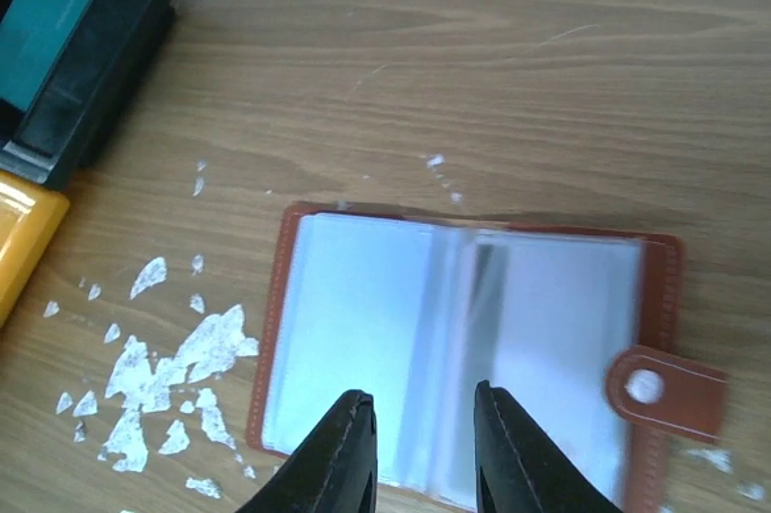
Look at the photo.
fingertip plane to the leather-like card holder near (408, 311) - 8.8 centimeters
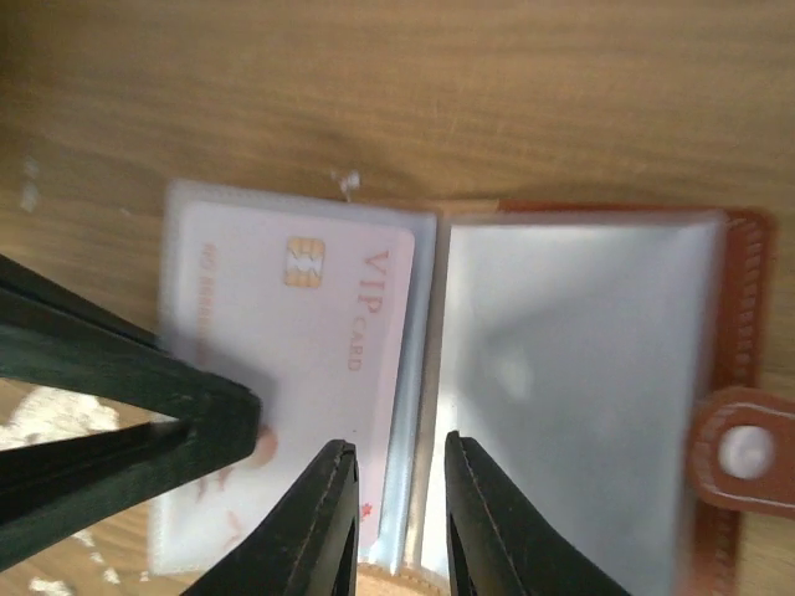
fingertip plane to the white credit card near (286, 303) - 4.0 centimeters
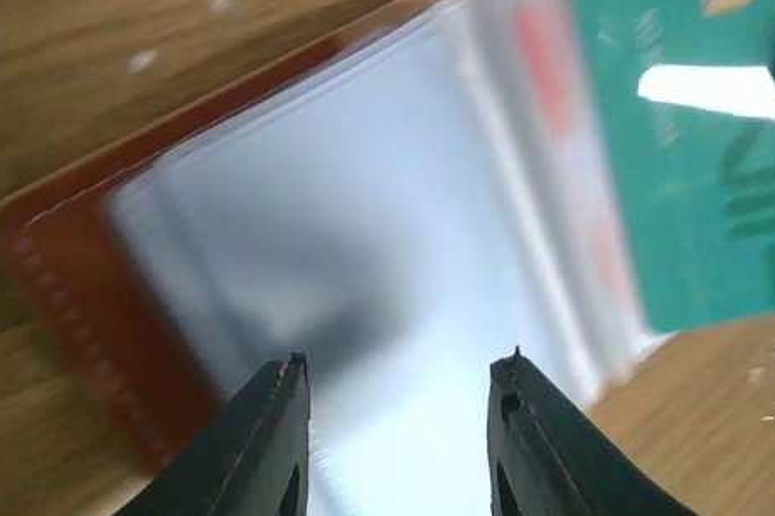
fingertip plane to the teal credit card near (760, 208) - 4.8 centimeters
